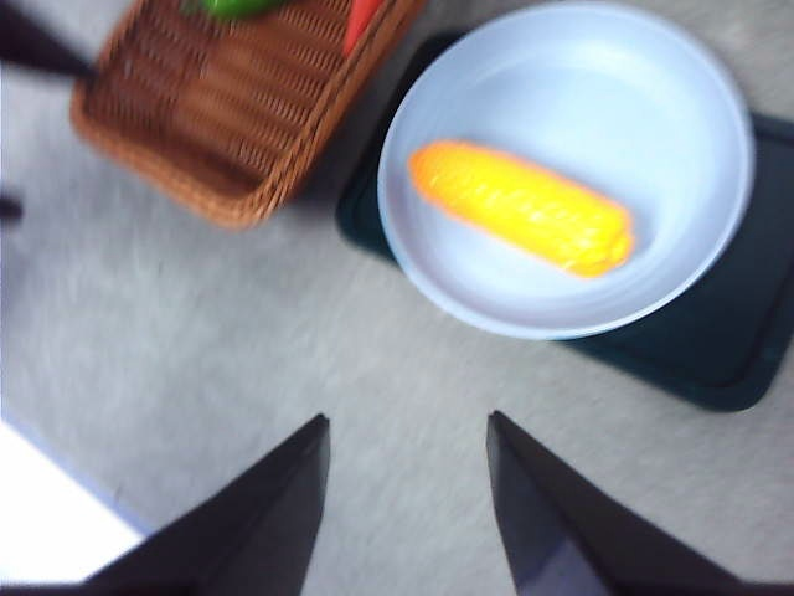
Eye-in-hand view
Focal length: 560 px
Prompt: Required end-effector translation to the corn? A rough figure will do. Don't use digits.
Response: Right: seven centimetres, up: one centimetre, forward: nineteen centimetres.

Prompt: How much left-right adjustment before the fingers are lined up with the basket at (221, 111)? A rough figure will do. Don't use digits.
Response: Left: fourteen centimetres.

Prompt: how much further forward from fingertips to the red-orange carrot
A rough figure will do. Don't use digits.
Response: Twenty-nine centimetres.

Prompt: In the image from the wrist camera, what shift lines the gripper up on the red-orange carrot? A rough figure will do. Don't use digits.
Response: Left: three centimetres, up: ten centimetres.

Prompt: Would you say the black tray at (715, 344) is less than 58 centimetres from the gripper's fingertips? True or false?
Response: True.

